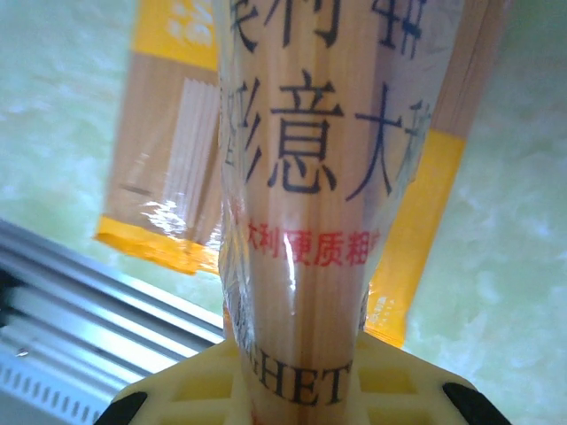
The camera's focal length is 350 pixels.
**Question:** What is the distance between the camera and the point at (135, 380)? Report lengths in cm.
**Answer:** The point at (135, 380) sits about 31.9 cm away.

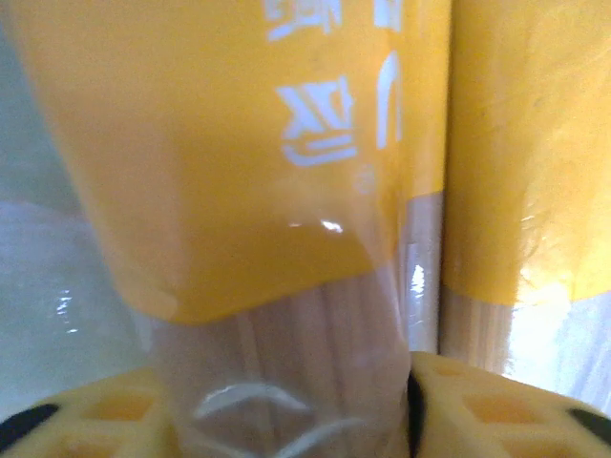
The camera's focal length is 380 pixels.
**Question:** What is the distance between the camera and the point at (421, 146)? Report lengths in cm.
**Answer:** The point at (421, 146) sits about 8.0 cm away.

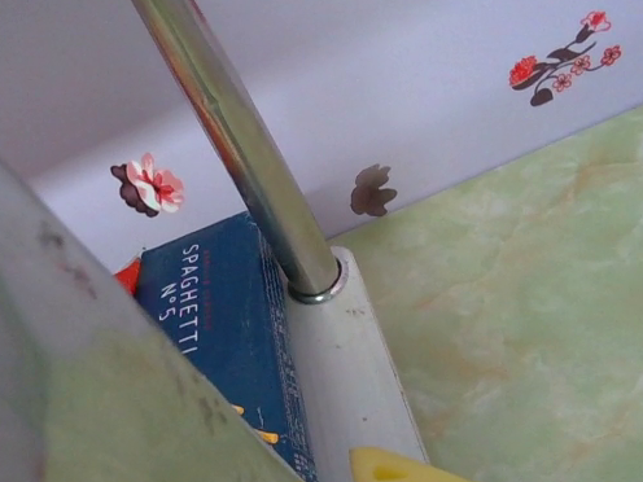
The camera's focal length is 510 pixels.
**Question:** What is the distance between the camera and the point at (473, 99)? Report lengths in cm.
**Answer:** The point at (473, 99) sits about 31.9 cm away.

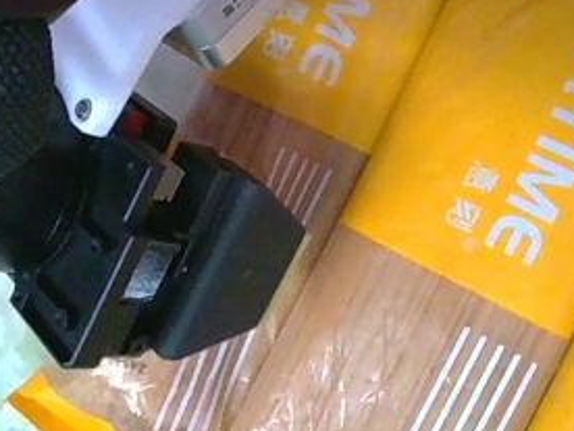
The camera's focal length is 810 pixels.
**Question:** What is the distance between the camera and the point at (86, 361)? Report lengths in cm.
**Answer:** The point at (86, 361) sits about 21.4 cm away.

